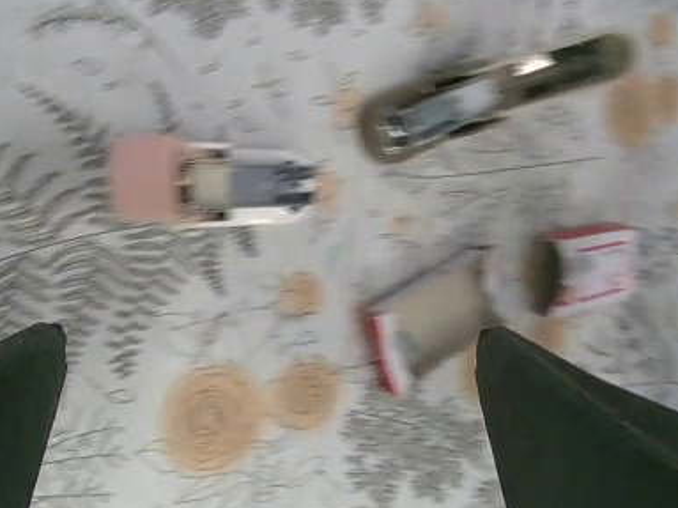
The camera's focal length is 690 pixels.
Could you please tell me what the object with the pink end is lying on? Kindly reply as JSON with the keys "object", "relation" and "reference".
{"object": "object with the pink end", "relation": "on", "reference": "white surface with a plant and tree-ring pattern"}

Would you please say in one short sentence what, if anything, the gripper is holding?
The gripper doesn't appear to be holding anything.

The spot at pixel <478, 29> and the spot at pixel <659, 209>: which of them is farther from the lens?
spot at pixel <659, 209>

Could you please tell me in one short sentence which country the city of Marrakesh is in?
Marrakesh is in Morocco.

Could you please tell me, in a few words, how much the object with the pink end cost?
Sorry, the photo can't show that.

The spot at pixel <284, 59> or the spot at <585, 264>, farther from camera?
spot at <585, 264>

